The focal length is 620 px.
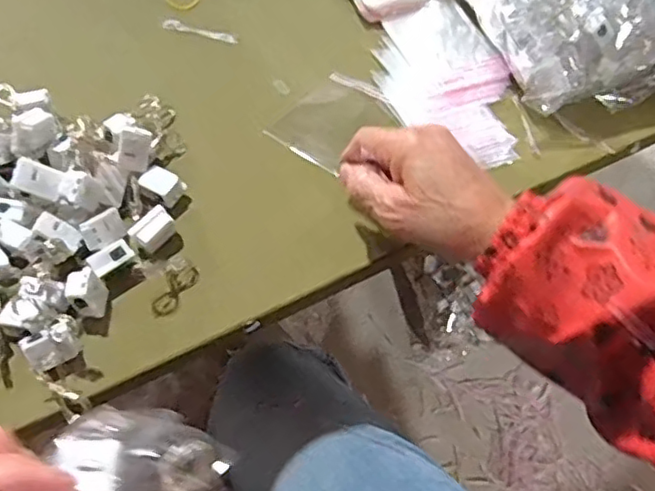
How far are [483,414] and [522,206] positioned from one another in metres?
0.648

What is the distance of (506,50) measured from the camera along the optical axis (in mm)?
486

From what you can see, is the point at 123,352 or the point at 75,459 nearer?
the point at 75,459

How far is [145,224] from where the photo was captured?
38.9 centimetres

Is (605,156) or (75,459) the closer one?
(75,459)

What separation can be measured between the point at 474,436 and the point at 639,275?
26.00 inches

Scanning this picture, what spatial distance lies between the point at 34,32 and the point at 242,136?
202 mm

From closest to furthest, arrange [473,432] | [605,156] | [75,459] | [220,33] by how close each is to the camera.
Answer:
[75,459], [605,156], [220,33], [473,432]

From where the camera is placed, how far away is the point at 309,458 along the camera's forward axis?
1.365 ft

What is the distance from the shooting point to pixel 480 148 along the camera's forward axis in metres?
0.456

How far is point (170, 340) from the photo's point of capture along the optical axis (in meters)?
0.357

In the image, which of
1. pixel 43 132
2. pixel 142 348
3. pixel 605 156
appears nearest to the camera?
pixel 142 348

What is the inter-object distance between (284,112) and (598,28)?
0.229 meters

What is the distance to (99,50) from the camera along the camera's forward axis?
507mm

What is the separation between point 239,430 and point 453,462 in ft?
1.701

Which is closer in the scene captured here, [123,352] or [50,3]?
[123,352]

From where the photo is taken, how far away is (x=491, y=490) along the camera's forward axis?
842mm

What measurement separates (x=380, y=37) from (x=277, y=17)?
0.297 feet

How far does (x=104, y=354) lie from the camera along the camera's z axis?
13.98 inches

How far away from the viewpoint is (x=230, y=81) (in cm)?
49.2

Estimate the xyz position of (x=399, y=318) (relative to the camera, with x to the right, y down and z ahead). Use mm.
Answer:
(117, 119, 1000)

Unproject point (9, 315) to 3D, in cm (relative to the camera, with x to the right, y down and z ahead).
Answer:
(-17.5, 3.9, 34.6)

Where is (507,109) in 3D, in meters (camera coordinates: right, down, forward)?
(0.141, -0.106, 0.487)
